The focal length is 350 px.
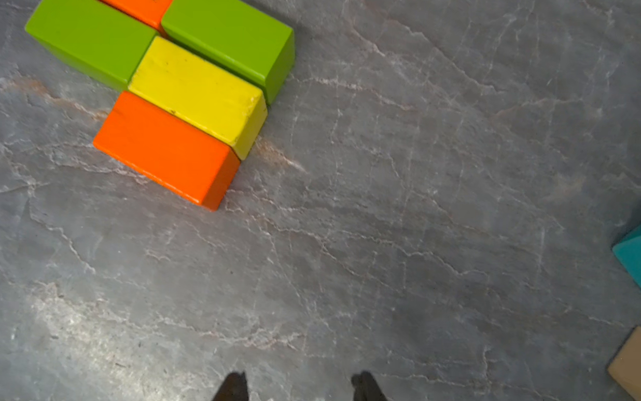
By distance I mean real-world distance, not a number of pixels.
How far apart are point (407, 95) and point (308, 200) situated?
0.080 m

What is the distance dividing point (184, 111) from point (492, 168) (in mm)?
166

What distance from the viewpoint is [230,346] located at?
17.6cm

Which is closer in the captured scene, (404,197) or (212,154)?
(212,154)

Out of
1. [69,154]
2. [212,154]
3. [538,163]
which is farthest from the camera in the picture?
[538,163]

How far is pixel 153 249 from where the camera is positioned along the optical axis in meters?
0.180

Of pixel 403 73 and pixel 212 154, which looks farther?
pixel 403 73

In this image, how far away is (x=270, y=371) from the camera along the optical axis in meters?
0.176

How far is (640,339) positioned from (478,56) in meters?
0.161

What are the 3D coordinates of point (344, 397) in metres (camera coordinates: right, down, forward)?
(0.011, 0.092, 0.177)

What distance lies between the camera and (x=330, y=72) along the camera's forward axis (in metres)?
0.203

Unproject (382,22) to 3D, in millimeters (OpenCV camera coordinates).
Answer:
(36, -99, 210)

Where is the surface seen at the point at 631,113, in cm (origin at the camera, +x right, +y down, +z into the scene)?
(17.6, -4.6, 21.3)

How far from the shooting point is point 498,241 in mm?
195

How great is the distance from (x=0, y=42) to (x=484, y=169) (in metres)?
0.288

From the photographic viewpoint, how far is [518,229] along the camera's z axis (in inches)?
7.77

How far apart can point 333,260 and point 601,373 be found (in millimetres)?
145

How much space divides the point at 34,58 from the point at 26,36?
0.015 meters

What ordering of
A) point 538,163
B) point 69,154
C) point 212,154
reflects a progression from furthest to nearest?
1. point 538,163
2. point 69,154
3. point 212,154

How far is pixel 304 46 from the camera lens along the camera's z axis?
0.204m

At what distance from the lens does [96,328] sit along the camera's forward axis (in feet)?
0.564

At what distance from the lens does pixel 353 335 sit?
0.596 feet

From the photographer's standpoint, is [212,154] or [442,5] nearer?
[212,154]
